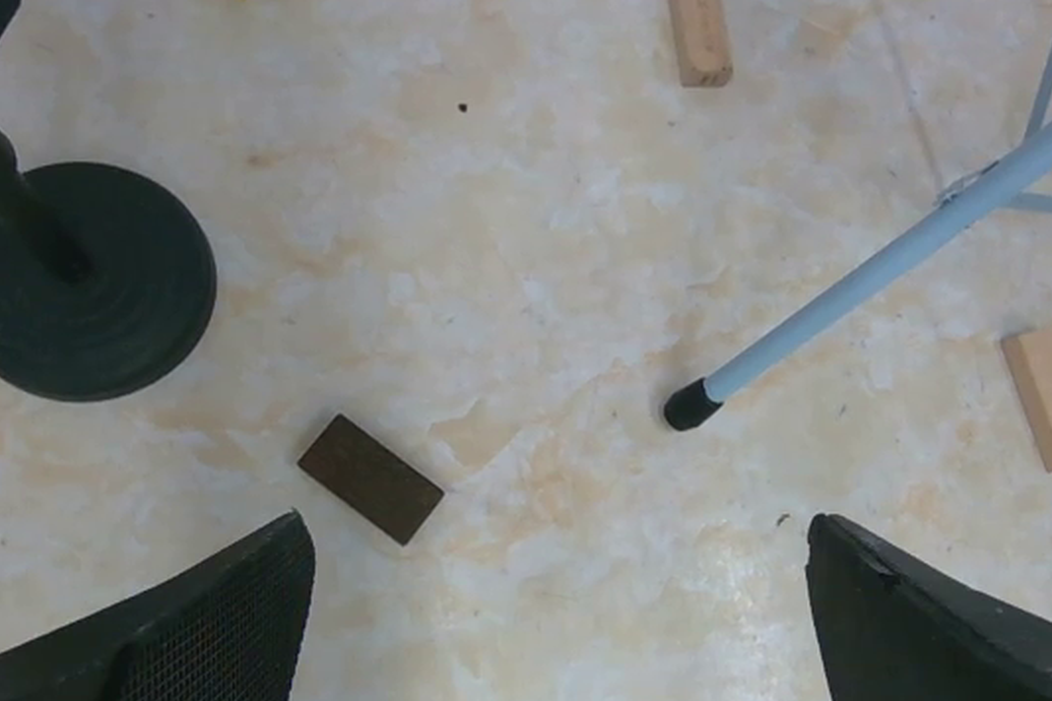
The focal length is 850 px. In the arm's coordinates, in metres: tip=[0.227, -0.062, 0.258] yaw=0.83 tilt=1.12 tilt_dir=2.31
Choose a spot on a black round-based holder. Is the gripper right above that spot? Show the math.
Black round-based holder: pixel (79, 282)
Where the gripper would land: (465, 598)
Error right in the picture ≈ -0.173 m
Error up in the picture ≈ 0.131 m
Picture right, in the arm's axes = (cos(yaw), sin(yaw)) = (cos(0.83), sin(0.83)) = (0.675, 0.738)
Picture up, in the arm's axes = (-sin(yaw), cos(yaw)) = (-0.738, 0.675)
Move = error right * picture right + error up * picture up = -0.173 * (0.675, 0.738) + 0.131 * (-0.738, 0.675) = (-0.213, -0.039) m
Goal = tip + move = (0.227, -0.062) + (-0.213, -0.039) = (0.014, -0.101) m
Distance to move = sqrt((-0.213)^2 + (-0.039)^2) = 0.217 m
Lined up (within 0.02 m)? 0.217 >= 0.02, so no
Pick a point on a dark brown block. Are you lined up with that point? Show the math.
Dark brown block: pixel (369, 479)
Where the gripper would land: (465, 598)
Error right in the picture ≈ -0.044 m
Error up in the picture ≈ 0.050 m
Picture right, in the arm's axes = (cos(yaw), sin(yaw)) = (cos(0.83), sin(0.83)) = (0.675, 0.738)
Picture up, in the arm's axes = (-sin(yaw), cos(yaw)) = (-0.738, 0.675)
Move = error right * picture right + error up * picture up = -0.044 * (0.675, 0.738) + 0.050 * (-0.738, 0.675) = (-0.067, 0.001) m
Goal = tip + move = (0.227, -0.062) + (-0.067, 0.001) = (0.160, -0.061) m
Distance to move = sqrt((-0.067)^2 + 0.001^2) = 0.067 m
Lined up (within 0.02 m)? 0.067 >= 0.02, so no
